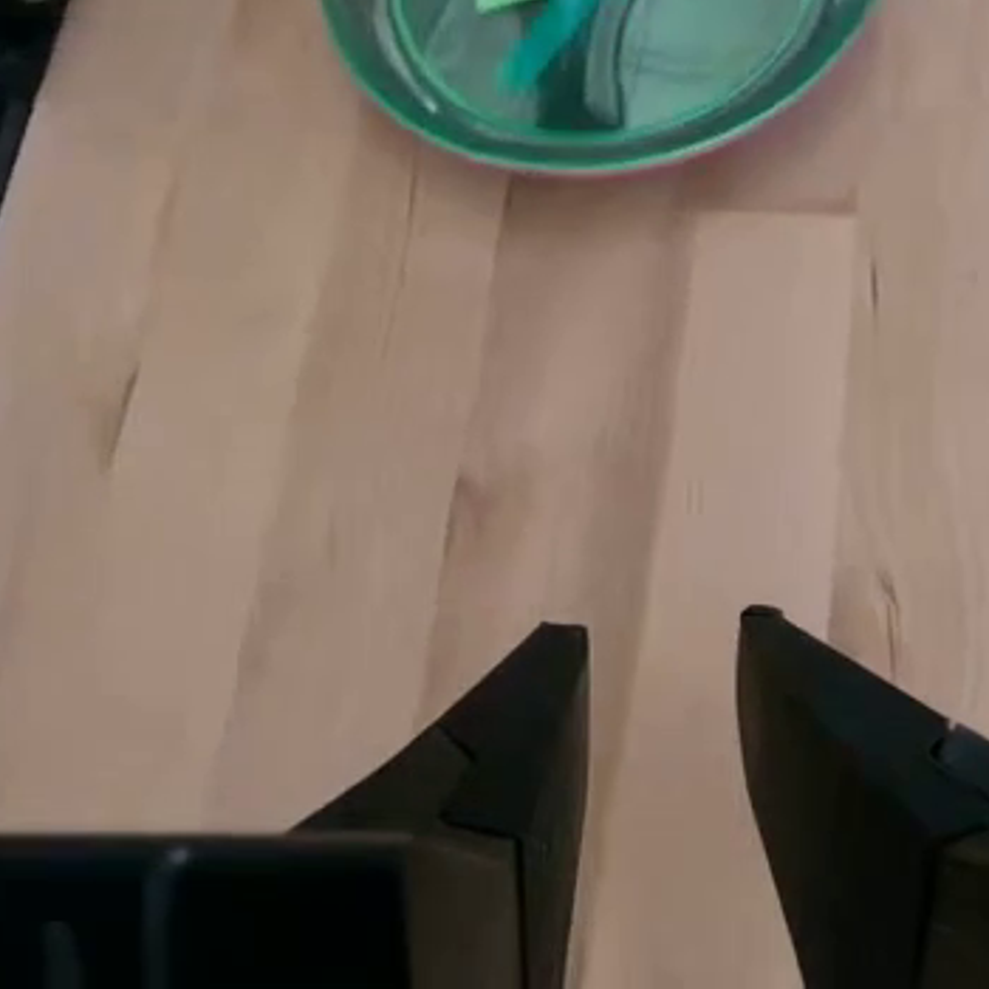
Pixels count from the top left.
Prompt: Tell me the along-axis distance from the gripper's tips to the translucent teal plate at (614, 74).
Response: 170 millimetres

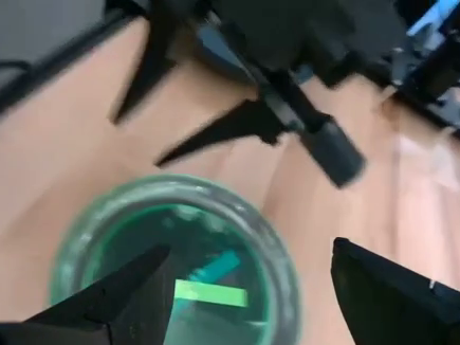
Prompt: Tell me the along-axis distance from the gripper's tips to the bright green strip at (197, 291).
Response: 83 millimetres

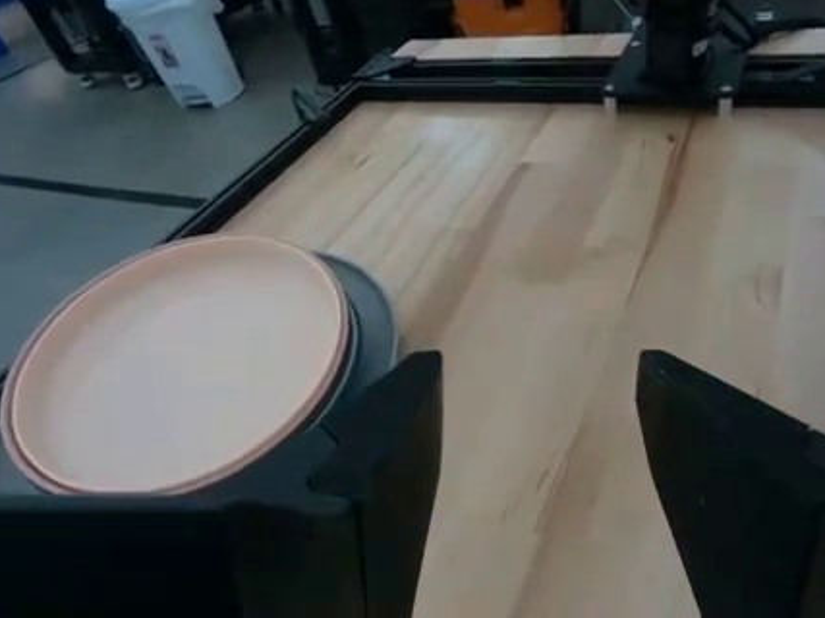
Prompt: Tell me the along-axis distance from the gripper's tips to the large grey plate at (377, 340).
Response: 282 millimetres

